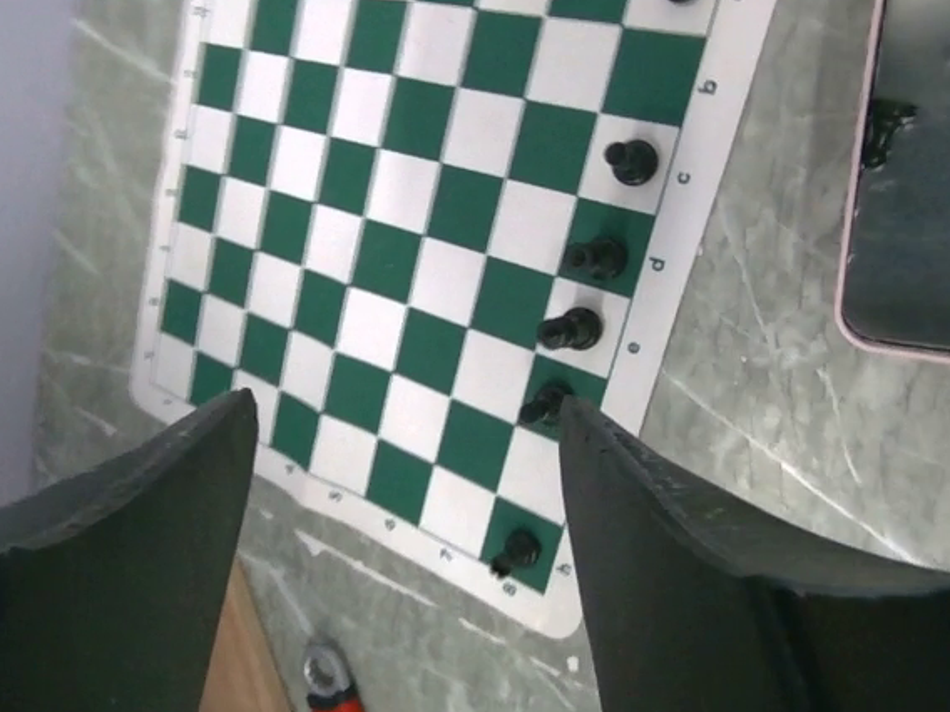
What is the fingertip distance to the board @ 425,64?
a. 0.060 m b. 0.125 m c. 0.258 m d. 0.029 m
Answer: c
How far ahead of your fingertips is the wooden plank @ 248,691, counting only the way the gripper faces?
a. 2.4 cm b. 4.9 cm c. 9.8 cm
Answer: a
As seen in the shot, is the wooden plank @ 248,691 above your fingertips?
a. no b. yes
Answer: a
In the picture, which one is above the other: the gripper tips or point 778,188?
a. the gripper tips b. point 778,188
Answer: b
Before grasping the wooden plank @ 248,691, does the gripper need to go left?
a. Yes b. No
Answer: a
